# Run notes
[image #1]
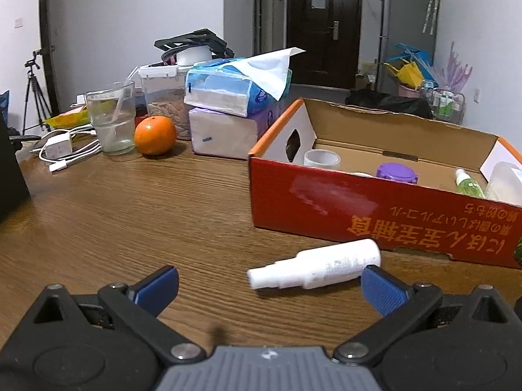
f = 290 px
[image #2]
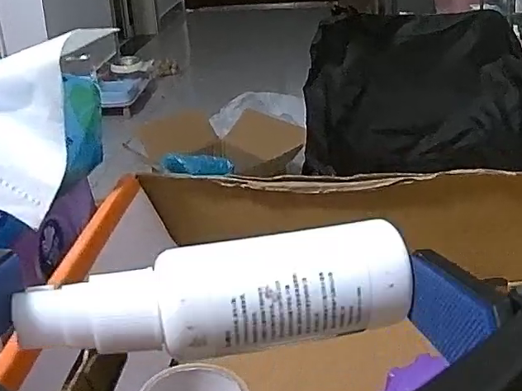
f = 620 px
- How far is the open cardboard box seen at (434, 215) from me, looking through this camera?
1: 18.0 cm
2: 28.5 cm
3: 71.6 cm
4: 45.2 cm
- 2
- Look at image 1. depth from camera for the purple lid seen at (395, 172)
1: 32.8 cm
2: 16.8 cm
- 1
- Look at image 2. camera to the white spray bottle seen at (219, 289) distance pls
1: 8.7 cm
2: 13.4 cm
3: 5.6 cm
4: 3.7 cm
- 2
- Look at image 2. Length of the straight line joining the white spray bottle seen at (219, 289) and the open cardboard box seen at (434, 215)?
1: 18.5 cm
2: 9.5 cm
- 1
